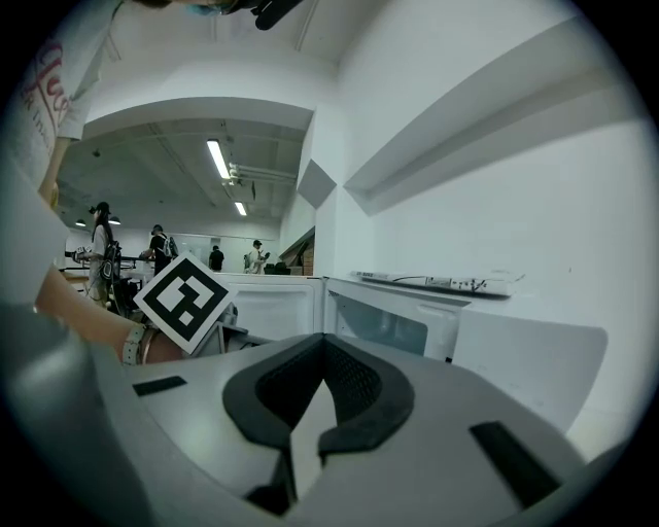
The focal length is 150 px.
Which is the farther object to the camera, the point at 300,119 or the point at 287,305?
the point at 300,119

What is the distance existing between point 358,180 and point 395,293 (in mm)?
696

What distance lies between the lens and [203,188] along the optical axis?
3698 mm

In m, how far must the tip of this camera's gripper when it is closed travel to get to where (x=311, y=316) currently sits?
0.30

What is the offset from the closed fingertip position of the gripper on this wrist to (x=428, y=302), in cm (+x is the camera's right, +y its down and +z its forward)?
(10.9, -1.0, 3.6)

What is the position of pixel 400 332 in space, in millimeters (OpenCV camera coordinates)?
(235, 245, 473)

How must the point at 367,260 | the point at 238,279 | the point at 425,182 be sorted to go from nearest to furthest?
the point at 238,279 → the point at 425,182 → the point at 367,260

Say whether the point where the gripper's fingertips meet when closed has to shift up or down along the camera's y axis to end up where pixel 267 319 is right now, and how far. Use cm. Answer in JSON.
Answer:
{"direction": "down", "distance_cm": 9.7}

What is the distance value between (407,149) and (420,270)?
1.475ft

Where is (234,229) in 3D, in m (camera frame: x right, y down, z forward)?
(-3.348, -1.100, 4.864)

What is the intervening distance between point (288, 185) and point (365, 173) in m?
2.99

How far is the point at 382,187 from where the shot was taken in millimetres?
722

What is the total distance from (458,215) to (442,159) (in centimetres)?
21.6

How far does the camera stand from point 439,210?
44.4cm

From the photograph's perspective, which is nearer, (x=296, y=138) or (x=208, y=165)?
(x=296, y=138)

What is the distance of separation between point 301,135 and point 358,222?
7.880 ft

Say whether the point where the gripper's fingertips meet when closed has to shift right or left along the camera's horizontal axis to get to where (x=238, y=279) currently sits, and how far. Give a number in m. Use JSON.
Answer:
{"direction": "left", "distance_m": 0.211}

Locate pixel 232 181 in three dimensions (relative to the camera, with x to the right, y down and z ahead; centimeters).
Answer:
(-205.4, -165.2, 273.5)

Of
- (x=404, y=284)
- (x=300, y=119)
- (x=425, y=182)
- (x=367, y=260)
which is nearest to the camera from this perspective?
(x=404, y=284)

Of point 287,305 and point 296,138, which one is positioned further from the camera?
point 296,138

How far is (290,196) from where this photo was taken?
3320 mm

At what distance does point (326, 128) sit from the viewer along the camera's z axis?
776 mm

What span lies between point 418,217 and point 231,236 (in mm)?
5723

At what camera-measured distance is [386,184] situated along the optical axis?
0.69m

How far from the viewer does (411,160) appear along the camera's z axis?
0.53 m

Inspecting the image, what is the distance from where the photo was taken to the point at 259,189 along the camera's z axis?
375.0 centimetres

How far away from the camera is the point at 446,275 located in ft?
1.37
